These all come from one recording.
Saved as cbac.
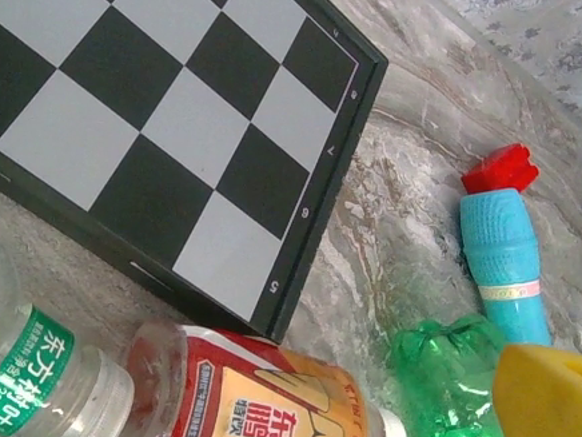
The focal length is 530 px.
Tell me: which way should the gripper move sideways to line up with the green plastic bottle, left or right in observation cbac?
Right
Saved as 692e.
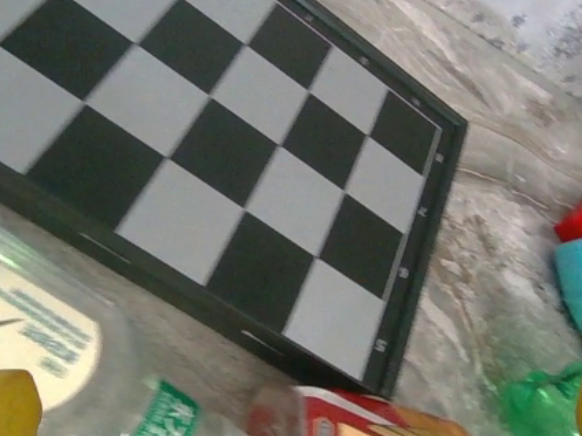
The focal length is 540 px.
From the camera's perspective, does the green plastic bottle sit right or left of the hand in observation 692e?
Right
